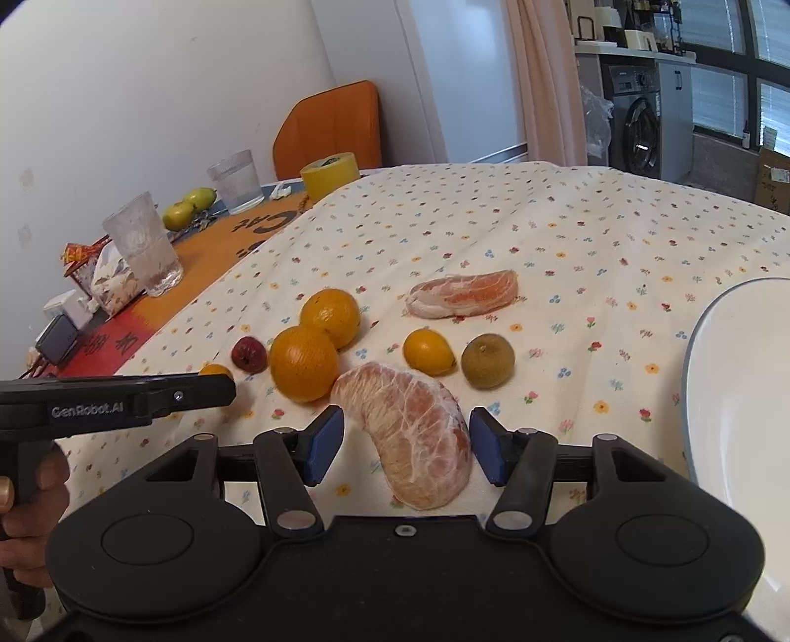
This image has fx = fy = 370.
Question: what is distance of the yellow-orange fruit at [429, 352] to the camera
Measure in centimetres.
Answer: About 19.0cm

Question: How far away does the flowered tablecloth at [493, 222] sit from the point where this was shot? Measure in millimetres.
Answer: About 315mm

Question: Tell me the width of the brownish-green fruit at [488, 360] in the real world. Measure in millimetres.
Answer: About 27mm

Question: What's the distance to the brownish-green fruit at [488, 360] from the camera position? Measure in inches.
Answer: About 6.8in

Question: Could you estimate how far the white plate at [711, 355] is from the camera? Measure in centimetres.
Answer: About 12.1cm

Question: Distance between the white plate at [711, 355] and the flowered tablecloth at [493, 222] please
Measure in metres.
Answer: About 0.228m

